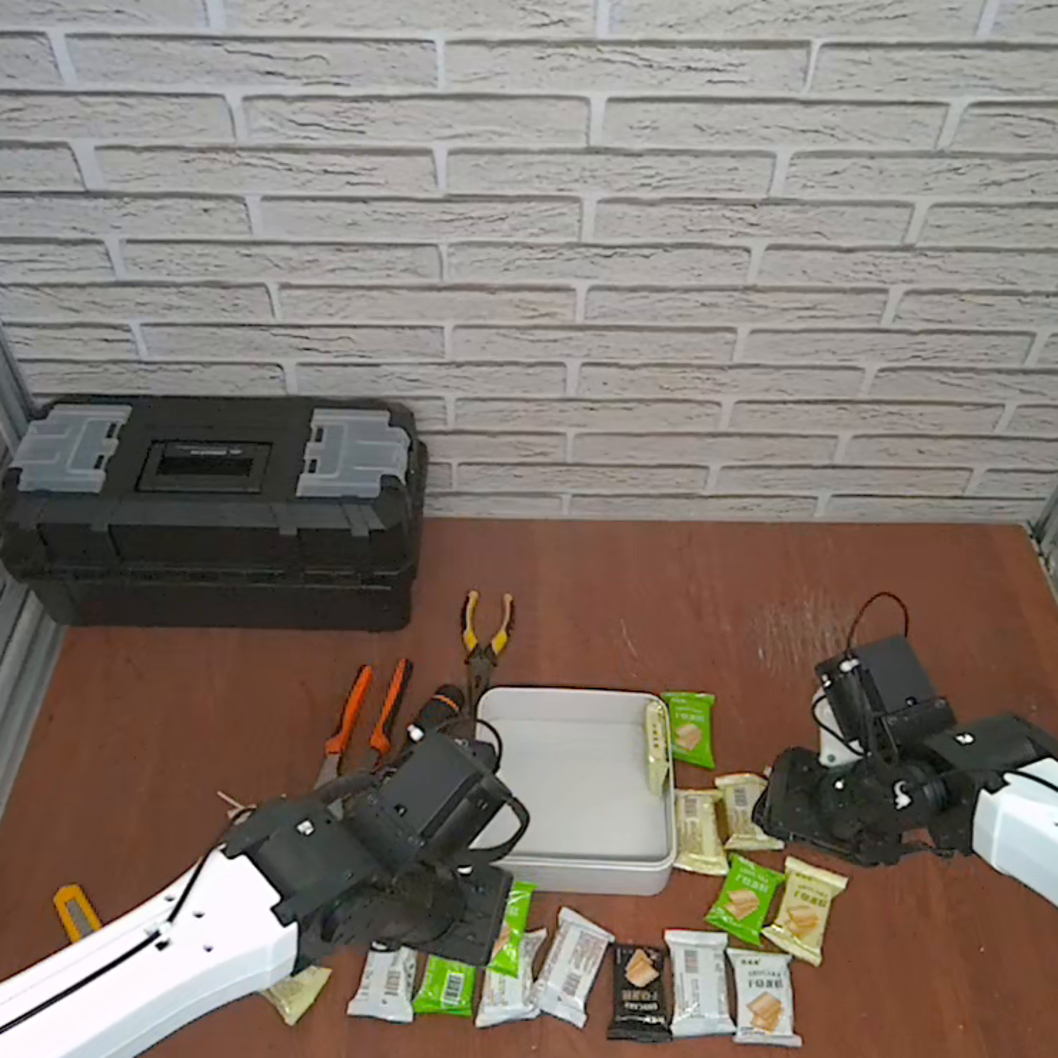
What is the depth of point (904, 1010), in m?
0.876
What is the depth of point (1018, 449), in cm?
118.8
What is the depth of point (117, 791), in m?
1.015
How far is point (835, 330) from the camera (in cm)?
106.8
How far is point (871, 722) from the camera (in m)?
0.674
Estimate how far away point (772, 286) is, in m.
1.034
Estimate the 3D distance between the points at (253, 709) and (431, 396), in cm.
38.8
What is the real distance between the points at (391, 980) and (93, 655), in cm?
49.8
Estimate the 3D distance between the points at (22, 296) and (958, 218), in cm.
91.5
